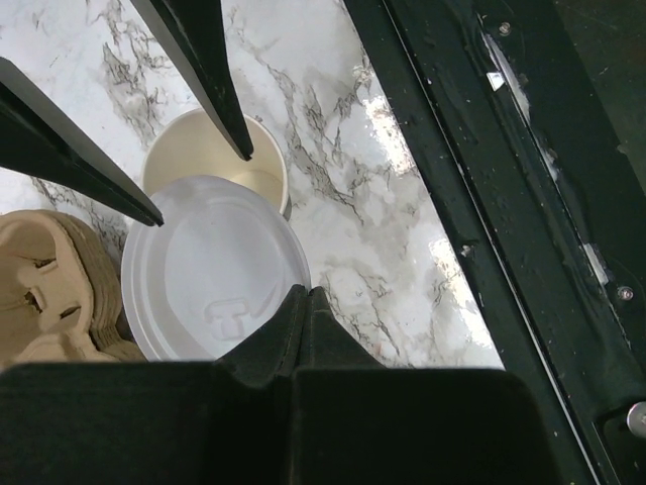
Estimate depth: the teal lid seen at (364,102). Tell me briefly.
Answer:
The camera can't see the teal lid from here.
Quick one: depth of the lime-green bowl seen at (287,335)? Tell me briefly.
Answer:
I'd need a view that shows the lime-green bowl, and this one doesn't.
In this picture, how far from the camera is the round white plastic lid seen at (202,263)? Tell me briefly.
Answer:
It's 17 centimetres away.
